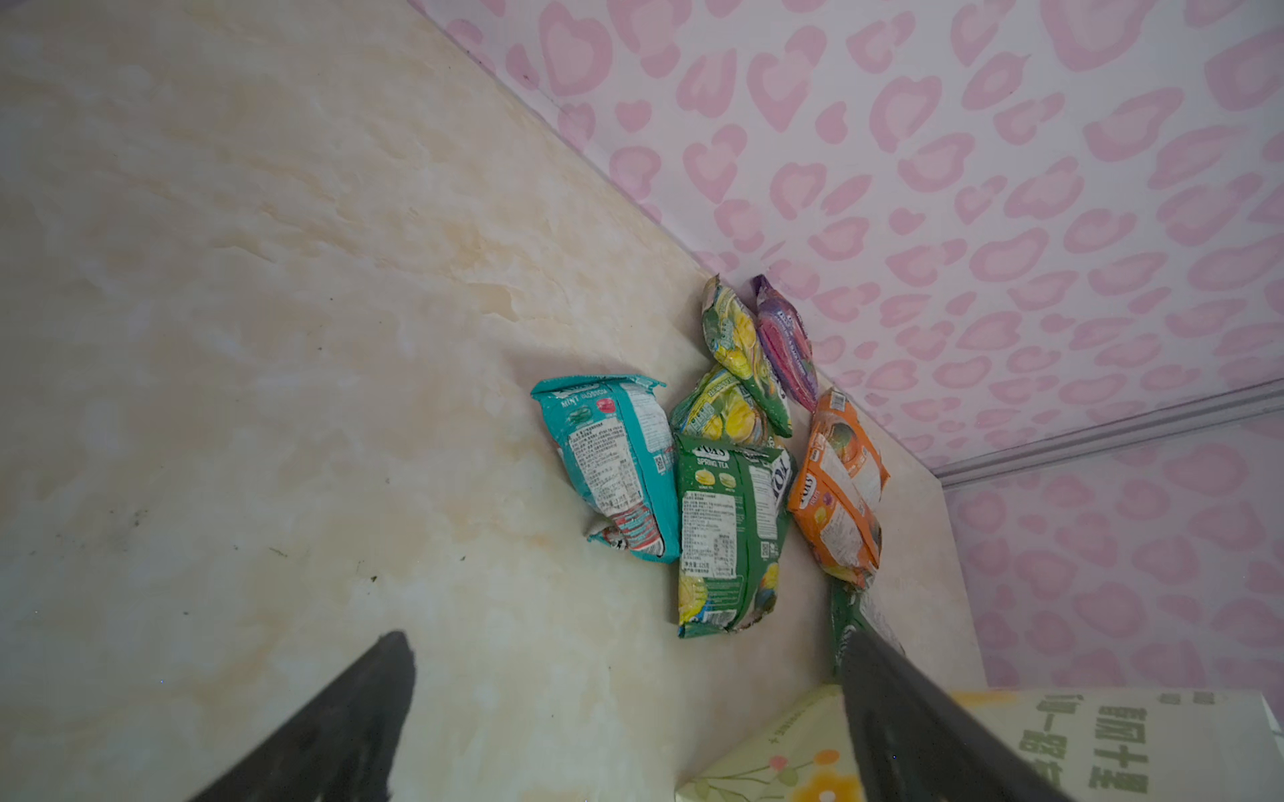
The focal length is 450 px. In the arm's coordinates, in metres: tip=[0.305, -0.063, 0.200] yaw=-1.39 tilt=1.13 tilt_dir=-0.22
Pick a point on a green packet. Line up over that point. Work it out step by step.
Green packet: at (733, 482)
Going straight down, the gripper lands at: (383, 663)
Gap right in the image: about 0.228 m
Gap up in the image: about 0.125 m
Image right, in the arm's axes = (cos(yaw), sin(yaw)) = (cos(-1.39), sin(-1.39)) = (0.180, -0.984)
Image up, in the arm's axes = (-sin(yaw), cos(yaw)) = (0.984, 0.180)
Move = gap right * image right + gap up * image up = 0.228 * (0.180, -0.984) + 0.125 * (0.984, 0.180) = (0.164, -0.202) m
Target = tip + move = (0.305, -0.063) + (0.164, -0.202) = (0.469, -0.265) m
Length of the move = sqrt(0.164^2 + (-0.202)^2) = 0.260 m
Lined up already (within 0.02 m)? 0.260 >= 0.02, so no
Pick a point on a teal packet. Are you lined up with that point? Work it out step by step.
Teal packet: at (604, 413)
Going straight down, the gripper lands at: (383, 663)
Gap right in the image: about 0.098 m
Gap up in the image: about 0.146 m
Image right, in the arm's axes = (cos(yaw), sin(yaw)) = (cos(-1.39), sin(-1.39)) = (0.180, -0.984)
Image up, in the arm's axes = (-sin(yaw), cos(yaw)) = (0.984, 0.180)
Move = gap right * image right + gap up * image up = 0.098 * (0.180, -0.984) + 0.146 * (0.984, 0.180) = (0.161, -0.070) m
Target = tip + move = (0.305, -0.063) + (0.161, -0.070) = (0.466, -0.133) m
Length of the move = sqrt(0.161^2 + (-0.070)^2) = 0.176 m
Lined up (within 0.02 m)? 0.176 >= 0.02, so no
